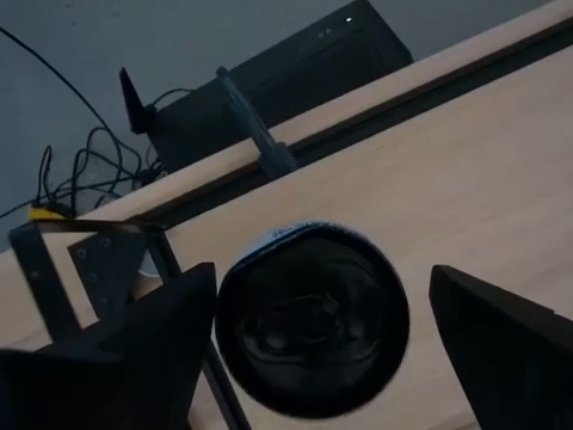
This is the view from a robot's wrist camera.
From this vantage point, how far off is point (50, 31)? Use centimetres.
119.5 centimetres.
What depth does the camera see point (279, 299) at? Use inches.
3.6 inches.
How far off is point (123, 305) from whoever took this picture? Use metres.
0.284 metres.
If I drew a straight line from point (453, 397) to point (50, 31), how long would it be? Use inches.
56.3 inches.
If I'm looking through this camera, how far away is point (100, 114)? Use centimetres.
117.7 centimetres.
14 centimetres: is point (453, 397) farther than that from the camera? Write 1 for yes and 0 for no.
1
